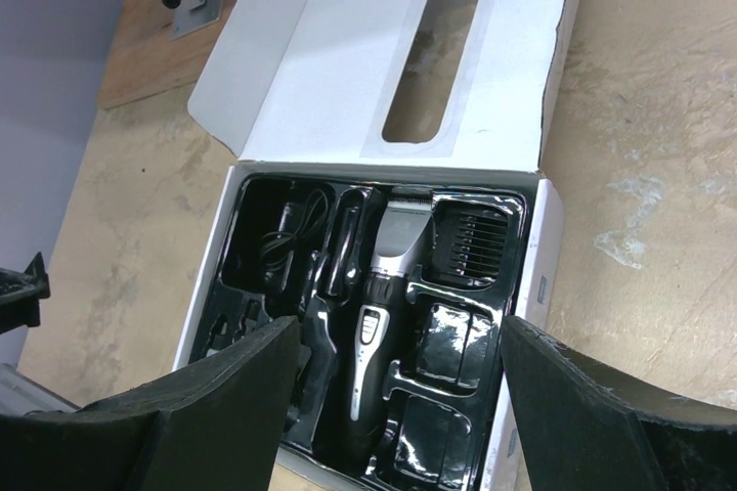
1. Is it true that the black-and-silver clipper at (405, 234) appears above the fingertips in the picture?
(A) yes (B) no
(A) yes
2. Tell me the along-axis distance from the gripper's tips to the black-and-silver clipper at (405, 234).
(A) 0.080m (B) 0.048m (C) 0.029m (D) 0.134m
(D) 0.134m
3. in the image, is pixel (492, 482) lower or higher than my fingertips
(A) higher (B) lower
(B) lower
